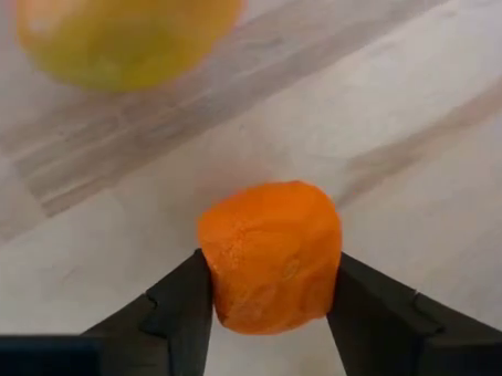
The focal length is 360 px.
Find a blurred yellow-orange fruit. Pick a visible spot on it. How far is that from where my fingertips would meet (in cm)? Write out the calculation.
Where the fingertips would meet: pixel (264, 261), depth: about 10.9 cm
Blurred yellow-orange fruit: pixel (124, 39), depth: about 6.8 cm
Forward = object depth - fingertip depth = 6.8 - 10.9 = -4.1 cm
Right of the fingertips: about -3.1 cm
Down from the fingertips: about -4.9 cm
Total distance = sqrt(forward^2 + right^2 + down^2) = sqrt((-4.1)^2 + (-3.1)^2 + (-4.9)^2) = 7.1 cm
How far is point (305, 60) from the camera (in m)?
0.120
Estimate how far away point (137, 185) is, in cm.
11.1
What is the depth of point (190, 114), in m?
0.112
